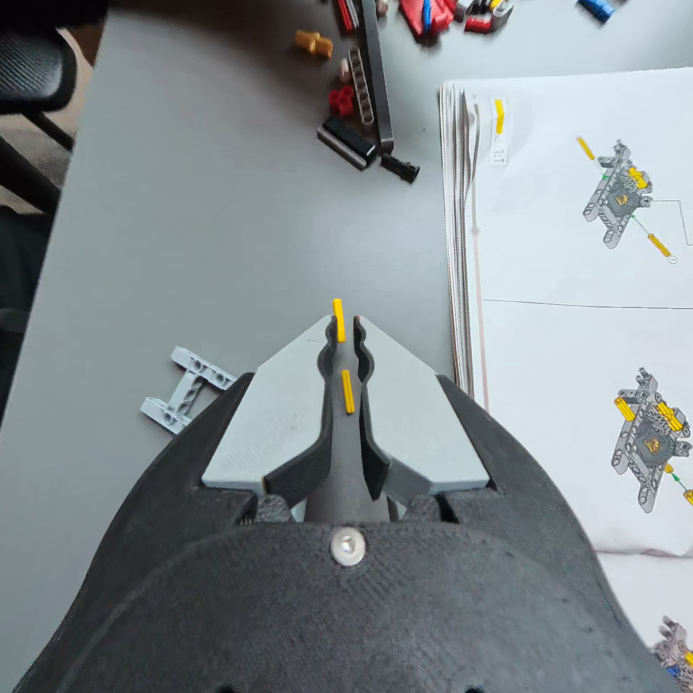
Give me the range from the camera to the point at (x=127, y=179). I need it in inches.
7.5 in
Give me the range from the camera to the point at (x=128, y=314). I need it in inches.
7.0 in
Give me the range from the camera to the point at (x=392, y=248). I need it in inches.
6.8 in
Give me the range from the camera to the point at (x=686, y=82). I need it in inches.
6.9 in
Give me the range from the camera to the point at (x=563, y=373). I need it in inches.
5.9 in
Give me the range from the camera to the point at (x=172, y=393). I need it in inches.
6.6 in
